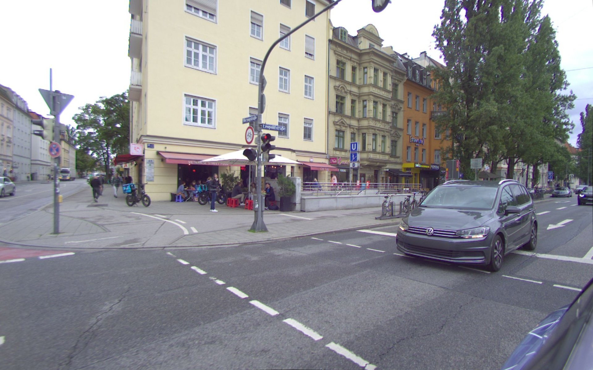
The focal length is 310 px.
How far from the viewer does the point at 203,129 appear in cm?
2091

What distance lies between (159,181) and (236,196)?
19.8 ft

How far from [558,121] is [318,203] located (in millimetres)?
42233

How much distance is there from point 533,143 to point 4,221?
4555cm

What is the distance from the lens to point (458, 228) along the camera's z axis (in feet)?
17.8

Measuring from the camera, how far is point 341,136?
30452 millimetres

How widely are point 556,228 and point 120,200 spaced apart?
71.5 ft

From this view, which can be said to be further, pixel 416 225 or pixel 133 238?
pixel 133 238

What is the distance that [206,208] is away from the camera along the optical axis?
49.9 ft

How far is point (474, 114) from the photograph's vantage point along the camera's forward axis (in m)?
28.8

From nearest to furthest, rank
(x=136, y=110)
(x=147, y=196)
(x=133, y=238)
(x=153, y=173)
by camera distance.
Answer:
(x=133, y=238) → (x=147, y=196) → (x=153, y=173) → (x=136, y=110)

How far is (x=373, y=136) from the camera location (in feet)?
104

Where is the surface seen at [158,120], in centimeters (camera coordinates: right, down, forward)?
(-832, -365, 1899)

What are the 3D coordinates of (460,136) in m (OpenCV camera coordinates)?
(17.86, -4.58, 32.60)

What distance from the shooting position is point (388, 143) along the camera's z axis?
33.4 metres

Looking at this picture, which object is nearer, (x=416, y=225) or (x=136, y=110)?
(x=416, y=225)

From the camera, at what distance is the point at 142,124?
21.1 meters

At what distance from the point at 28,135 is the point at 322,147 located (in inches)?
3169

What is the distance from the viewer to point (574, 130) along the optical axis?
158 feet

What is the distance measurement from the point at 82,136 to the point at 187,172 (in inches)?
1599

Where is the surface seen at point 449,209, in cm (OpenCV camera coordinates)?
(312, 53, 610)

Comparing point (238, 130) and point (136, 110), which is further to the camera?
point (136, 110)

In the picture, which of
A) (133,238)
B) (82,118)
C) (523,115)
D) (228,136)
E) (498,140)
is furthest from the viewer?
(82,118)
